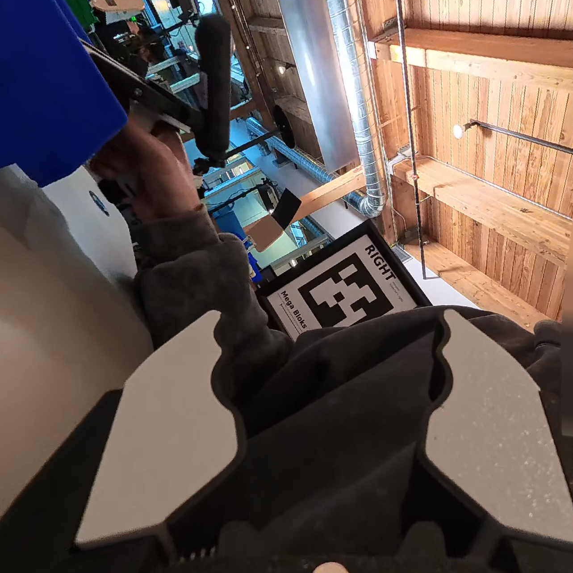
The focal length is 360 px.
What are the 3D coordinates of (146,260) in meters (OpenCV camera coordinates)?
(-0.148, -0.022, 0.430)

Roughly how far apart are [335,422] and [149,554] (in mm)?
277

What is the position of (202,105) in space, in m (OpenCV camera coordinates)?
(-0.079, -0.178, 0.414)

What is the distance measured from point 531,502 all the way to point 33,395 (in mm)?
210

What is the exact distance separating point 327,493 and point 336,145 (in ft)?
15.373

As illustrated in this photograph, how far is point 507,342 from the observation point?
32.4 cm

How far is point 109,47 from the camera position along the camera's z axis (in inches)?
100.99

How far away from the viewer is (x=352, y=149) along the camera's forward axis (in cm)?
460.2

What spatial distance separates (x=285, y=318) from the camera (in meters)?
0.780

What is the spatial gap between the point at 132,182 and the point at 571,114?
326.9cm

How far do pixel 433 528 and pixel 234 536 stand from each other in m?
0.033

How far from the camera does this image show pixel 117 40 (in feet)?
8.938

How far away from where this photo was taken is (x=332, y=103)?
427.2 cm

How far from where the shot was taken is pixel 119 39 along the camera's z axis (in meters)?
2.755

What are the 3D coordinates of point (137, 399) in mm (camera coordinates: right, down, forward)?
(-34, 28, 87)

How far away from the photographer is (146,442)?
0.075 meters

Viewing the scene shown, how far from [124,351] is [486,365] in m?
0.294

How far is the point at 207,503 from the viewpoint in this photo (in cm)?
6.3
